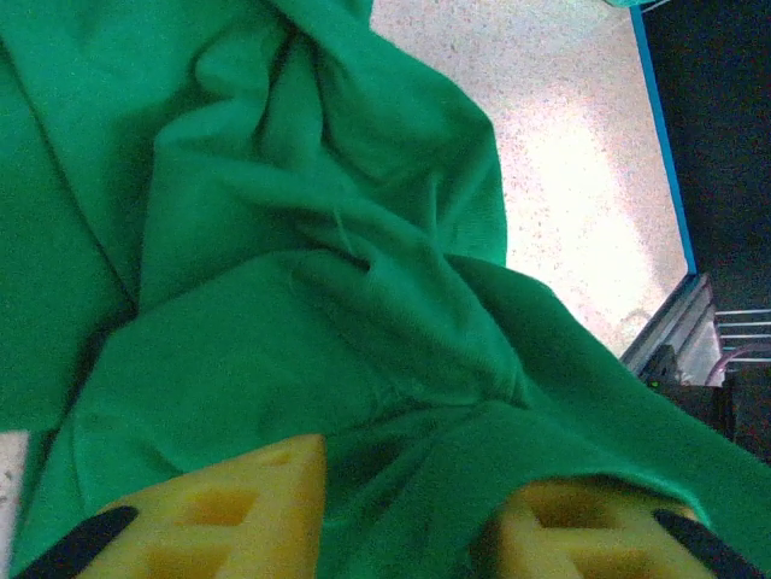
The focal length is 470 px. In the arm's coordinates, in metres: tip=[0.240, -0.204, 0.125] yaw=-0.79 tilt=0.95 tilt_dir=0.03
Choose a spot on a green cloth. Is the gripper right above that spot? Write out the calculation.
Green cloth: pixel (253, 223)
Going straight down, the gripper lands at: (246, 430)
Error right in the image ≈ 0.005 m
Error up in the image ≈ 0.067 m
Image right, in the arm's axes = (cos(yaw), sin(yaw)) = (cos(-0.79), sin(-0.79)) = (0.704, -0.710)
Image up, in the arm's axes = (-sin(yaw), cos(yaw)) = (0.710, 0.704)
Move = error right · image right + error up · image up = 0.005 · (0.704, -0.710) + 0.067 · (0.710, 0.704) = (0.051, 0.044) m
New position = tip + move = (0.240, -0.204) + (0.051, 0.044) = (0.291, -0.160) m
Length of the move = √(0.051² + 0.044²) = 0.067 m
Lined up (within 0.02 m)? 0.067 ≥ 0.02, so no
